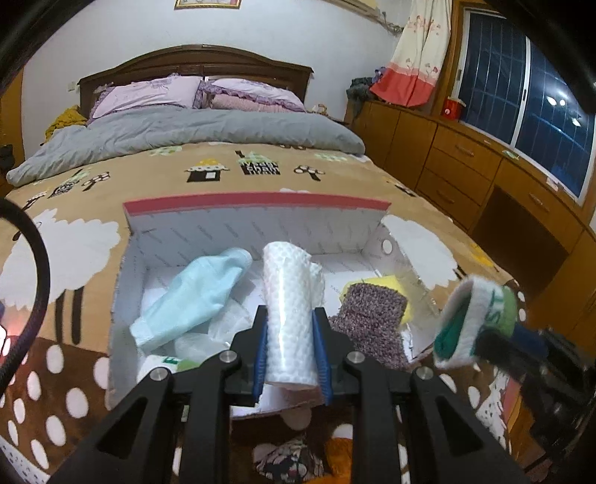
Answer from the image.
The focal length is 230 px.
> Is the light blue cloth at 194,294 nearer the camera than the open red-rimmed box at 257,203, or is it the reverse? Answer in a sentence.
Looking at the light blue cloth at 194,294 and the open red-rimmed box at 257,203, what sits nearer the lens is the light blue cloth.
> Is the rolled white foam sheet at 291,309 nearer the camera than pixel 219,367, or is it the reverse? Answer in a sentence.
Looking at the rolled white foam sheet at 291,309 and pixel 219,367, what sits nearer the lens is pixel 219,367.
> Is pixel 228,198 nearer the camera than pixel 258,186, or is it the reverse? Answer in a sentence.
Looking at pixel 228,198 and pixel 258,186, what sits nearer the lens is pixel 228,198.
> Is pixel 116,354 nearer the camera than pixel 292,213, or is it the reverse? Answer in a sentence.
Looking at pixel 116,354 and pixel 292,213, what sits nearer the lens is pixel 116,354.
> Is pixel 134,176 nearer the camera than pixel 408,333, or is it the reverse? Answer in a sentence.
Looking at pixel 134,176 and pixel 408,333, what sits nearer the lens is pixel 408,333.
> how far is the rolled white foam sheet at 291,309 from the open red-rimmed box at 257,203 in real life
I need it in cm. A rough figure will do. Answer in a sentence.
The Euclidean distance from the open red-rimmed box at 257,203 to the rolled white foam sheet at 291,309 measures 13 centimetres.
> What is the Euclidean distance between pixel 219,367 and the light blue cloth at 194,294 in cm? A rough figure will do. Answer in a sentence.
A straight line from pixel 219,367 to the light blue cloth at 194,294 would be 12 centimetres long.
> In the actual world, pixel 116,354 is how far from pixel 228,198 in cm? A rough figure will do. Answer in a sentence.
Pixel 228,198 lies at a distance from pixel 116,354 of about 16 centimetres.
